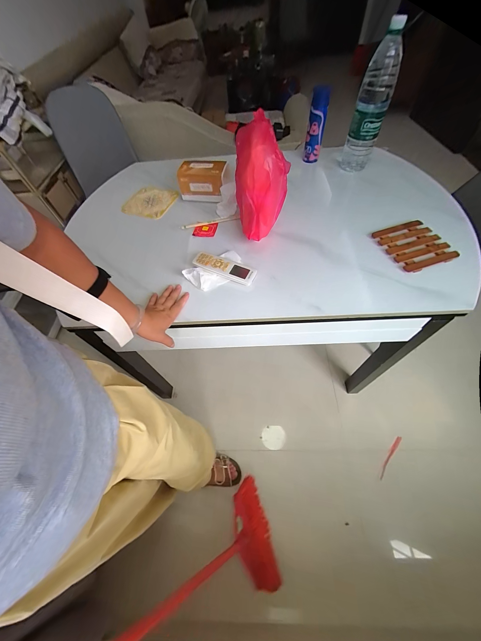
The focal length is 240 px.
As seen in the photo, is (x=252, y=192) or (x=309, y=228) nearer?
(x=252, y=192)

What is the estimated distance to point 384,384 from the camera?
110.6 centimetres

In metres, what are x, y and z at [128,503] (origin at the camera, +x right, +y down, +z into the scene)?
(-0.242, 0.397, 0.518)

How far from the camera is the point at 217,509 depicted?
99.9 cm

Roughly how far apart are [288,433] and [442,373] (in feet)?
2.55

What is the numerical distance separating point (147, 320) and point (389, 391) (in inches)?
43.76

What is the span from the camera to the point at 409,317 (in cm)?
53.2

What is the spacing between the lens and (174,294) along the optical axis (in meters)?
0.56

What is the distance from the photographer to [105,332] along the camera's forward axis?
25.65 inches

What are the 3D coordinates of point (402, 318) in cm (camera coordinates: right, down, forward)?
(36.1, -0.4, 53.4)

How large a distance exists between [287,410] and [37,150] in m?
2.05

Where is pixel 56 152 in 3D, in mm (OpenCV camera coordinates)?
(-1077, -989, 1406)

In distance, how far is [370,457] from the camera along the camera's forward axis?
1.05 meters

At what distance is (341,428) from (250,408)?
0.45 metres

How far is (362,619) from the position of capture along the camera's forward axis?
2.666ft

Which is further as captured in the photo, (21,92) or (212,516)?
(21,92)

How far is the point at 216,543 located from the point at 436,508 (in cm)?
85.7

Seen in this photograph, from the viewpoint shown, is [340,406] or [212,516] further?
[340,406]

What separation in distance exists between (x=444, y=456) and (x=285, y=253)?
3.606 ft

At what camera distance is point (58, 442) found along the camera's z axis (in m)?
0.25

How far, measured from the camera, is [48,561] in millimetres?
274

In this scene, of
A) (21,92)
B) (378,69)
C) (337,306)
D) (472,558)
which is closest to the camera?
(337,306)

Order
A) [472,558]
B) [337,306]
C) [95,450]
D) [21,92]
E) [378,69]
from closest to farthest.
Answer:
[95,450] → [337,306] → [378,69] → [472,558] → [21,92]
